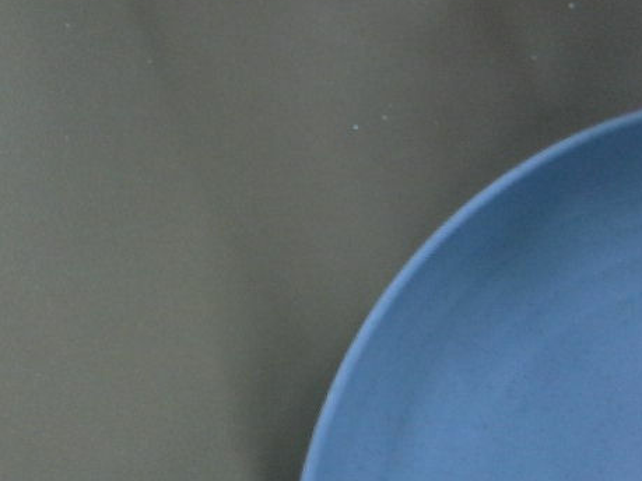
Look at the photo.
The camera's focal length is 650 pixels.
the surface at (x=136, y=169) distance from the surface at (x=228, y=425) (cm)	7
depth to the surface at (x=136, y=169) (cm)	17
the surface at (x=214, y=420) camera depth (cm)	16
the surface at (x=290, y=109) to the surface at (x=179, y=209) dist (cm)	4
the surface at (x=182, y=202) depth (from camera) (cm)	17
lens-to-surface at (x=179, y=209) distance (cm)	17
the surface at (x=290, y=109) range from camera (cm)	17
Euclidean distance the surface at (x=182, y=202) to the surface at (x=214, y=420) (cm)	6
